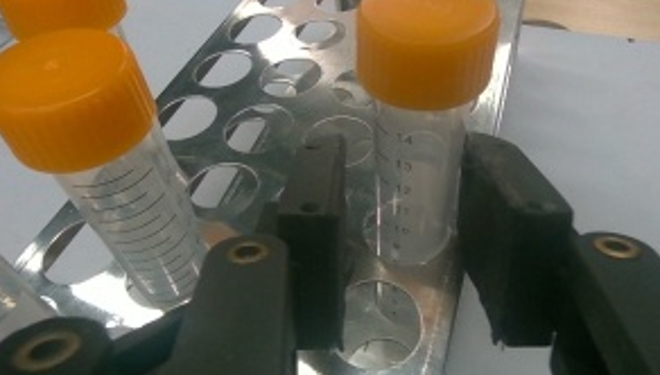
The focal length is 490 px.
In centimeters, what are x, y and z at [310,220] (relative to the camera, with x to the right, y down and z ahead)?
(-0.3, 0.5, 7.5)

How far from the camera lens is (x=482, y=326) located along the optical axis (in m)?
0.170

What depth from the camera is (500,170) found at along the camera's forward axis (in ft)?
0.262

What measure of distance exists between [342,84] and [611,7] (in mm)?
267

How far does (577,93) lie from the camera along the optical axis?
24.0 cm

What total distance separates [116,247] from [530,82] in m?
0.223

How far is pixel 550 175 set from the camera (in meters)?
0.210

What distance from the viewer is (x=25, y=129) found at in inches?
2.65

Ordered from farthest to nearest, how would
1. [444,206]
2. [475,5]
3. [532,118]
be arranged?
1. [532,118]
2. [444,206]
3. [475,5]

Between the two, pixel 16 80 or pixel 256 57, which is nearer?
pixel 16 80

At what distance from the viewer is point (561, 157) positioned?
8.47 inches

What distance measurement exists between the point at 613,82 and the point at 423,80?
0.737ft

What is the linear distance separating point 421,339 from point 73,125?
6.9cm

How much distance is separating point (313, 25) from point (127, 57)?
0.109 meters

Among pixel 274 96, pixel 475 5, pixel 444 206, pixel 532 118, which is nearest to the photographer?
pixel 475 5

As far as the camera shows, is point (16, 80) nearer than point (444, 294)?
Yes

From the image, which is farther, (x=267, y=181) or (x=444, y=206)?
(x=267, y=181)

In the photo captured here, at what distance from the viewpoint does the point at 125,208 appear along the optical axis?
3.34 inches

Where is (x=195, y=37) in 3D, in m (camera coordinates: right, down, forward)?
(-0.083, -0.094, 0.311)

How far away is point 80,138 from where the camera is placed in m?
0.069

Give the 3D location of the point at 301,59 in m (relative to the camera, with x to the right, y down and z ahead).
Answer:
(-0.009, -0.041, 0.159)

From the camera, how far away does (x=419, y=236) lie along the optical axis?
9.5 cm
